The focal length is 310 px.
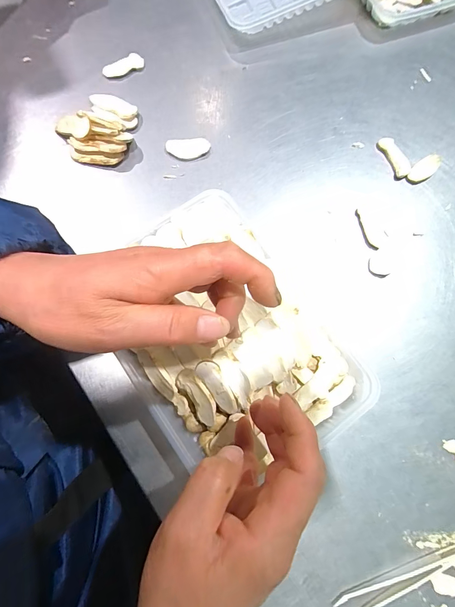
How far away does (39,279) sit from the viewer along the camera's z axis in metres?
0.158

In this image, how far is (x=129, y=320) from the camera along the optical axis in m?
0.152

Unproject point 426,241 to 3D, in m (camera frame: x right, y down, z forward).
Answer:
(0.199, -0.062, 0.314)

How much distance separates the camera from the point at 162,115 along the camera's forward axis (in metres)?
0.344

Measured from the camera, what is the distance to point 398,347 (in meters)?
0.283

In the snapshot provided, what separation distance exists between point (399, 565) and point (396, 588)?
0.014 meters

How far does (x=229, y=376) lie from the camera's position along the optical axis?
0.248 metres

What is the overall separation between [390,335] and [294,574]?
20.7 cm

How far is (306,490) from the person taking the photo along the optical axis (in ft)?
0.495

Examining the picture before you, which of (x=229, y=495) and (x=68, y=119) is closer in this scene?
(x=229, y=495)

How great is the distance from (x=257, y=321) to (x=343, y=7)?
41.6 centimetres

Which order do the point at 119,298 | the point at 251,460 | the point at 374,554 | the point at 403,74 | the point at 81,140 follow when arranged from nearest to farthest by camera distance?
the point at 119,298, the point at 251,460, the point at 374,554, the point at 81,140, the point at 403,74

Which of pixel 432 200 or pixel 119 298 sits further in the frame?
pixel 432 200

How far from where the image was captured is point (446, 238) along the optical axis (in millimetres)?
314

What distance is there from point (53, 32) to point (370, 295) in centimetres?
47.1

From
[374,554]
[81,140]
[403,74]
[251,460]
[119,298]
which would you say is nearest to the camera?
[119,298]

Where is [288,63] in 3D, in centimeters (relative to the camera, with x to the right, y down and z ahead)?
(7.2, -28.3, 37.1)

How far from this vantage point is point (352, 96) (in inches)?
14.04

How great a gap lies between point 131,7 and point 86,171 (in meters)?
0.242

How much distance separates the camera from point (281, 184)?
0.327m

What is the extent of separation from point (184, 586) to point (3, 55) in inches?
20.78

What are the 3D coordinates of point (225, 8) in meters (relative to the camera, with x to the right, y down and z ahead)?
(-0.002, -0.360, 0.383)
